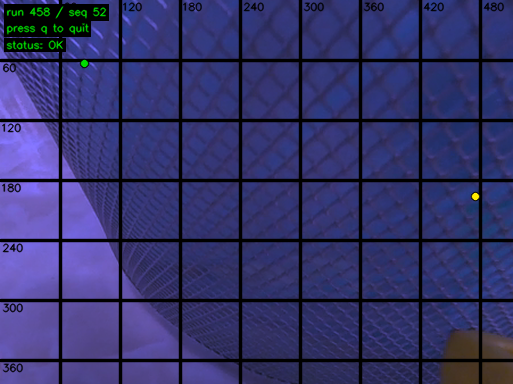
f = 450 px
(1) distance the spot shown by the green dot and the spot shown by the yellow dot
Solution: 6.8 cm
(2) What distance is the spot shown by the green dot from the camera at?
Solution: 7.6 cm
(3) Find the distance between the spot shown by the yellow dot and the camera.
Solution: 7.3 cm
